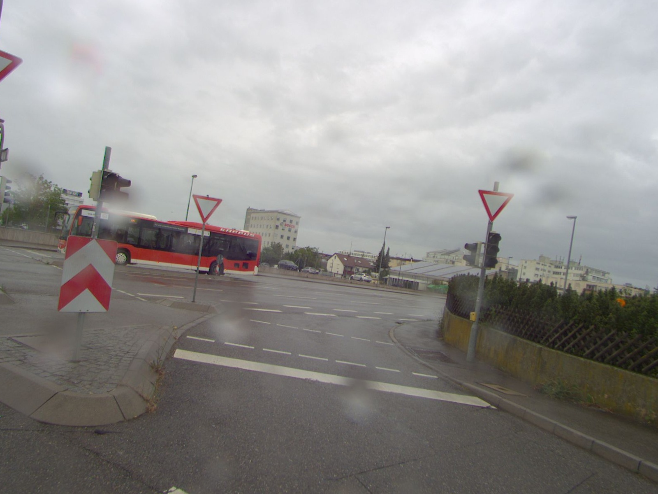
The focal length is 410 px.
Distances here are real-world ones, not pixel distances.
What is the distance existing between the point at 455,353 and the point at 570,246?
945 inches

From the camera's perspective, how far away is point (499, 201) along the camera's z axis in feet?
33.1

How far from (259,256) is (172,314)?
63.1ft

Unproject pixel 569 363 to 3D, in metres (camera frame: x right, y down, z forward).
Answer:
(4.33, 2.04, 7.56)

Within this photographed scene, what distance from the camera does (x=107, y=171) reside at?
788cm

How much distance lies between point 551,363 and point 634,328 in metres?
1.43

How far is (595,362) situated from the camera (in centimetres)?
714

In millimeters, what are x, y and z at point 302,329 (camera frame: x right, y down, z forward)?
(-719, 2129, 10729)

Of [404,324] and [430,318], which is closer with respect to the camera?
[404,324]

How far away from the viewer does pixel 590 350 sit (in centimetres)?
751

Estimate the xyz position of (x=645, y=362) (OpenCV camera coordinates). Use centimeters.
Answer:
(487, 172, 650)

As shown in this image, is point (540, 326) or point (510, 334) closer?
point (540, 326)

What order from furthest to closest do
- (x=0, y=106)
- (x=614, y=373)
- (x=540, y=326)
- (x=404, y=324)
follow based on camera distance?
(x=404, y=324), (x=540, y=326), (x=614, y=373), (x=0, y=106)

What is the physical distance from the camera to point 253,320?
435 inches

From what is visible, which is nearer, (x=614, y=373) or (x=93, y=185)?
(x=614, y=373)

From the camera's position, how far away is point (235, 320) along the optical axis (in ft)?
33.0

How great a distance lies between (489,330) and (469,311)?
167 cm

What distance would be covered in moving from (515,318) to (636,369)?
2899mm

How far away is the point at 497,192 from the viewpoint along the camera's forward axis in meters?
10.1

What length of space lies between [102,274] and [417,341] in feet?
33.1

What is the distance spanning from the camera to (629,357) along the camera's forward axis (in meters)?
6.70

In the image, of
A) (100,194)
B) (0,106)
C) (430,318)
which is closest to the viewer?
(0,106)

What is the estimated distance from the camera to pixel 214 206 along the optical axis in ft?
36.7
